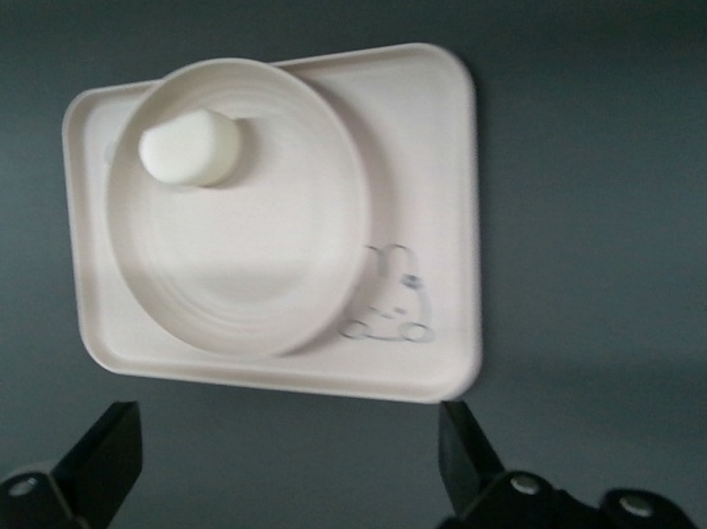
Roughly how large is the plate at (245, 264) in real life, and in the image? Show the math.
Real span ≈ 20.5 cm
Edge pixels: (237, 59), (237, 355)
Span in pixels = 355 − 59 = 296 px
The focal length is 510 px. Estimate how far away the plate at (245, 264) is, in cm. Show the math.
Depth = focal length × real span ÷ span in pixels = 510 × 20.5 ÷ 296 = 35.3 cm
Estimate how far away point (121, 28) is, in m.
0.377
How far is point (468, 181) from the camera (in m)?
0.303
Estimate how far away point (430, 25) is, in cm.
30.4
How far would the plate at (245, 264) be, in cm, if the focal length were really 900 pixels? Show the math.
Depth = focal length × real span ÷ span in pixels = 900 × 20.5 ÷ 296 = 62.3 cm
